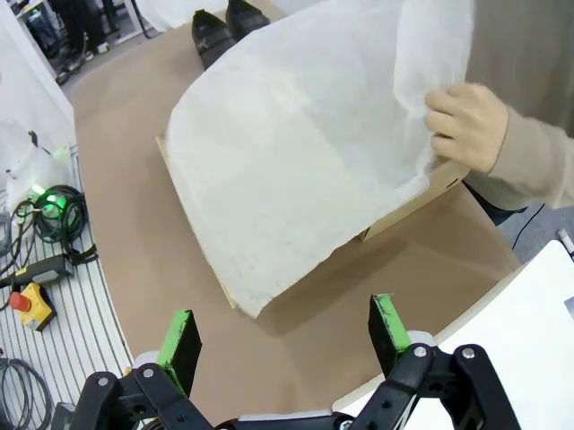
What's farther from the viewpoint: the point at (96, 21) or the red stop button at (25, 302)?
(1) the point at (96, 21)
(2) the red stop button at (25, 302)
Answer: (1) the point at (96, 21)
What is the depth value of the point at (29, 249)?
(1) 16.6 cm
(2) 32.1 cm
(3) 8.6 cm
(4) 61.9 cm
Answer: (4) 61.9 cm
Which sits further from the lens, the point at (439, 367) or the point at (8, 257)?
(1) the point at (439, 367)
(2) the point at (8, 257)
Answer: (2) the point at (8, 257)
How far does the camera sit from the point at (500, 116)?
(1) 26.2 cm
(2) 39.6 cm
(3) 59.9 cm
Answer: (1) 26.2 cm
Distance from the point at (29, 249) to the red stop button at (25, 302)?
(1) 17.3 cm
(2) 29.8 cm
(3) 51.2 cm
(4) 10.1 cm
Answer: (1) 17.3 cm
